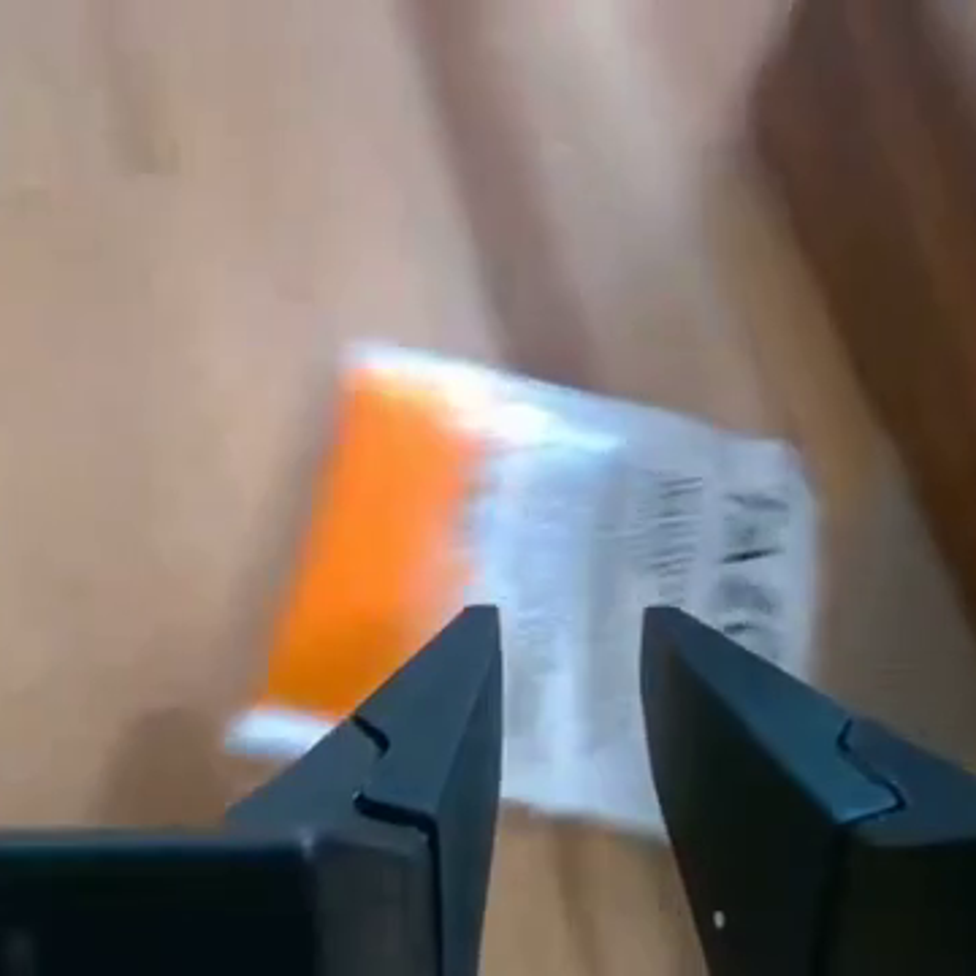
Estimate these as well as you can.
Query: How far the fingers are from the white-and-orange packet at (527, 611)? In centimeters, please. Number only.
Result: 2.9
